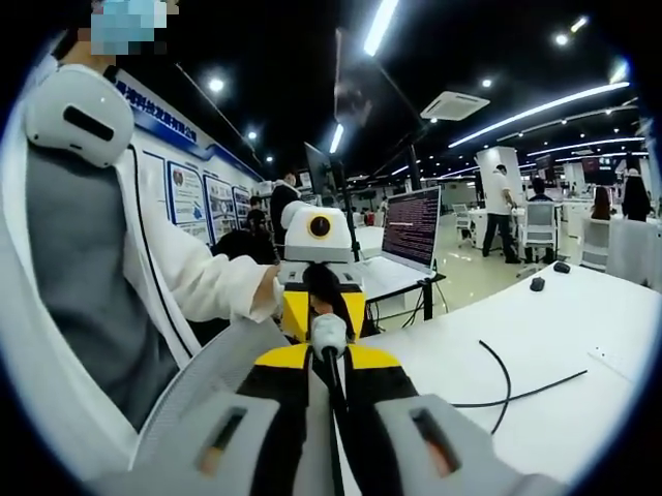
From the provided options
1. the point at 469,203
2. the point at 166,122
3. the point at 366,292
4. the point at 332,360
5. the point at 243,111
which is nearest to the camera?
the point at 332,360

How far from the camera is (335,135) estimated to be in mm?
3696

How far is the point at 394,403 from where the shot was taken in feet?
0.190

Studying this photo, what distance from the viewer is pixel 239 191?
11.078ft

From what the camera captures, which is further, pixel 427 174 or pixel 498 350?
pixel 427 174

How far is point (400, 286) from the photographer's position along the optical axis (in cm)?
54.4

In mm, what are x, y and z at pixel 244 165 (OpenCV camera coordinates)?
(-1580, -1527, 3553)

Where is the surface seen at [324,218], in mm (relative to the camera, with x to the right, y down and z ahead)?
(-8, -35, 248)

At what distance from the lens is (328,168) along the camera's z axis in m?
1.653

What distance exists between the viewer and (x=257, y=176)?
4.280 meters

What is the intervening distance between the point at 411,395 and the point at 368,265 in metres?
0.748

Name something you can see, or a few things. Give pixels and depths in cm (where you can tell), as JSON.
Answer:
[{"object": "gland", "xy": [328, 332], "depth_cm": 11.9}, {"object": "dark grey cable", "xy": [333, 409]}]

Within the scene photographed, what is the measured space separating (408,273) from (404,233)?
0.153 m

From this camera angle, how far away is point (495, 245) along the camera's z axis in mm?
3230

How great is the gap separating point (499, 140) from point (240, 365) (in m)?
6.712

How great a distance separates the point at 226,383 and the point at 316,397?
203mm

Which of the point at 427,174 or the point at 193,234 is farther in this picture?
the point at 427,174

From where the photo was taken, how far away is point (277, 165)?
14.880 ft
